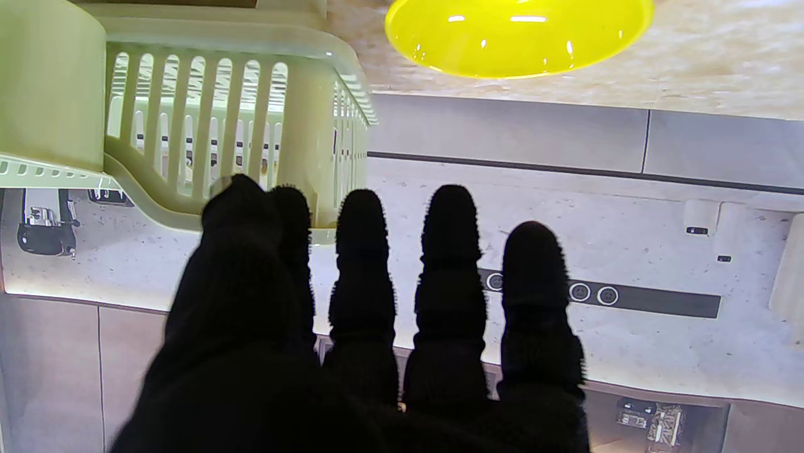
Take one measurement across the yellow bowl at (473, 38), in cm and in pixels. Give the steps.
True size ≈ 14.3 cm
Opposite edges: (389, 39), (637, 39)
Apparent size = 637 − 389 = 248 px
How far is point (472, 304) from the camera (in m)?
0.100
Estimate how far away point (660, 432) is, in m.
0.537
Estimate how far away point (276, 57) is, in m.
0.235
